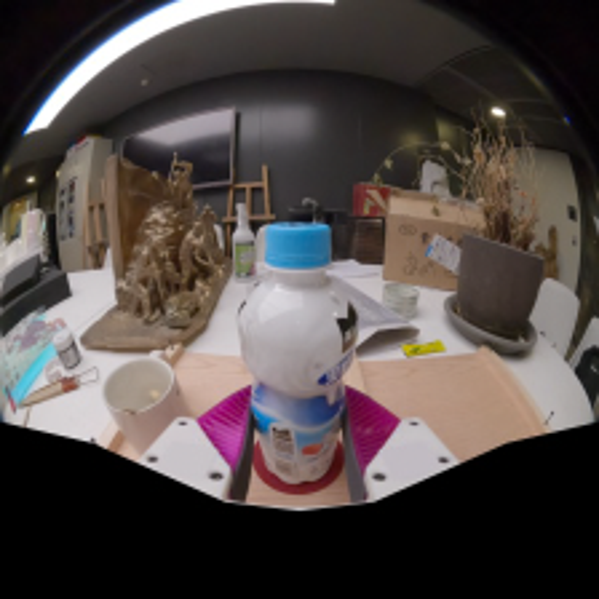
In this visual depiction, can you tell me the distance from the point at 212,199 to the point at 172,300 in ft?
6.938

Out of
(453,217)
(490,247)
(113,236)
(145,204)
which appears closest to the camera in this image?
(490,247)

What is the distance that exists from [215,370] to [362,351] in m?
0.232

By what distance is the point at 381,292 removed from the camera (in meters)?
0.620

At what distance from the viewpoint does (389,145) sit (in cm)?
197.0

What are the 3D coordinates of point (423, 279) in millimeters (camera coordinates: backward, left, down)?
(-667, -389, -59)

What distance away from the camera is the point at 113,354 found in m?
0.311

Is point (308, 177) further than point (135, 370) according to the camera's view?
Yes

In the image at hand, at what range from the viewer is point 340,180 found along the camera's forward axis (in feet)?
6.925

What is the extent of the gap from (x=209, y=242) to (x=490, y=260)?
73.0cm

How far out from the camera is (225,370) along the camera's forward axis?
315 mm

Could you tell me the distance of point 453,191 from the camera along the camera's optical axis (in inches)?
79.34

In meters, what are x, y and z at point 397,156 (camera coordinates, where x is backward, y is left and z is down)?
(-2.011, -1.033, -1.524)

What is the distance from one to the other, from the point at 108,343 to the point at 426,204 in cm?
88.6

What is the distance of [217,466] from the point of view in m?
0.066

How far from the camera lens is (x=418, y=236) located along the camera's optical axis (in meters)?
0.624

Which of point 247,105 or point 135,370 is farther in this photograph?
point 247,105
